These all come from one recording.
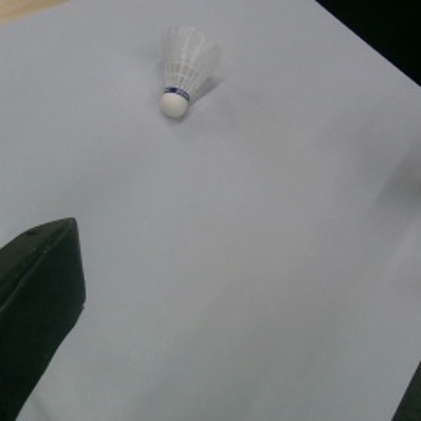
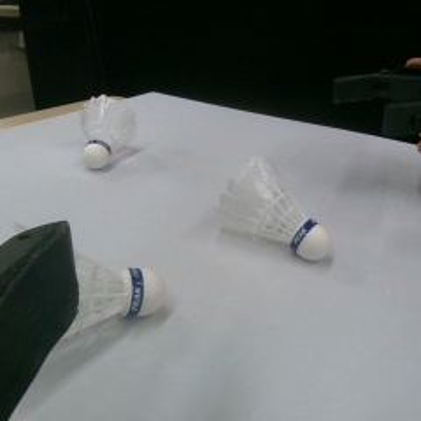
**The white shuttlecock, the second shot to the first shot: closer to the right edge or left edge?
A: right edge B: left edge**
A

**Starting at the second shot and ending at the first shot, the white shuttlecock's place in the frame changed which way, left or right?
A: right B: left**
A

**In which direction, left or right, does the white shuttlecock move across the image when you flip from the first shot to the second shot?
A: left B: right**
A

